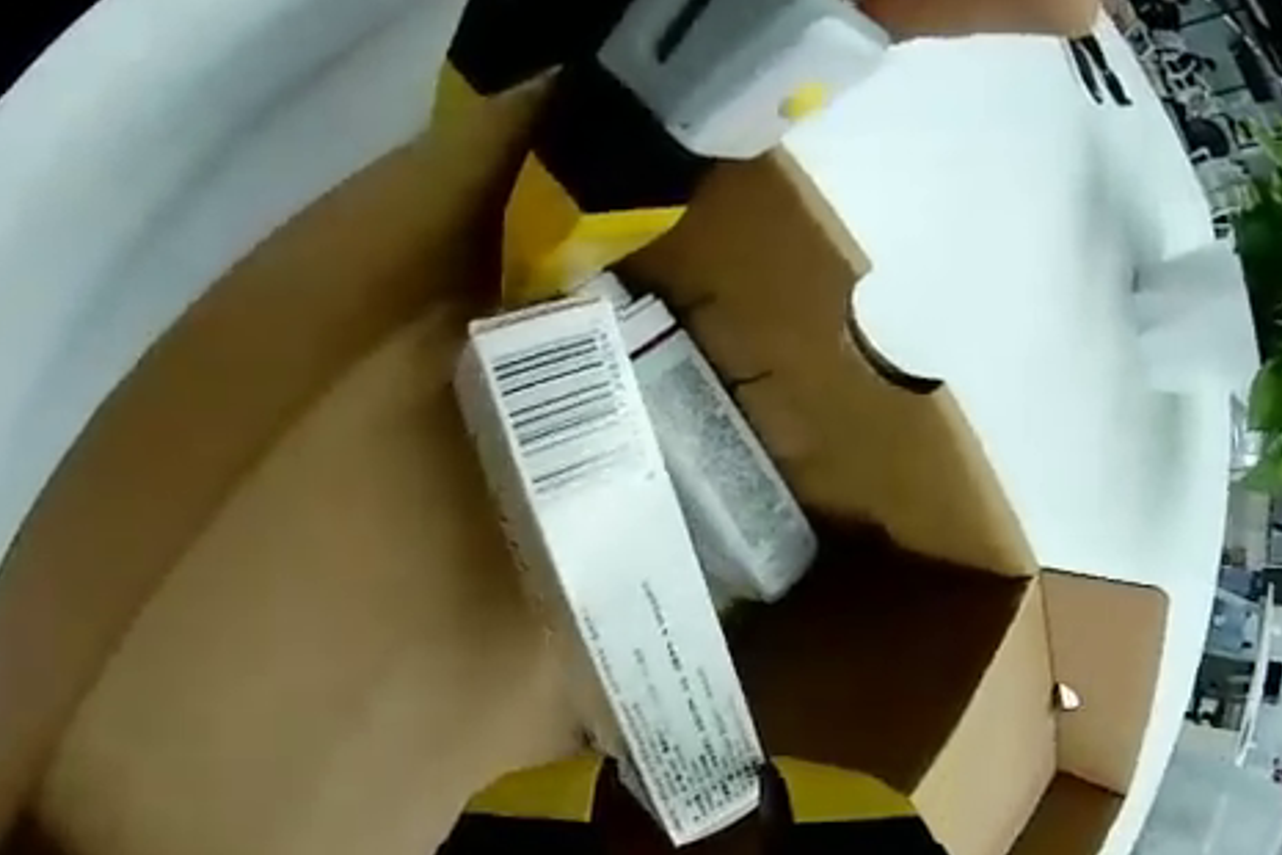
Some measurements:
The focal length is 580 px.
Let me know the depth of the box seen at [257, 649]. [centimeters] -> Approximately 12.6 centimeters.
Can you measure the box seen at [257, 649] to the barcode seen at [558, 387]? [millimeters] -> They're about 113 millimeters apart.
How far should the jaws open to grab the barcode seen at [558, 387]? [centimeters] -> Somewhere near 2.2 centimeters.
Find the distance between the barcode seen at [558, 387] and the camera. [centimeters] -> Roughly 10.1 centimeters.
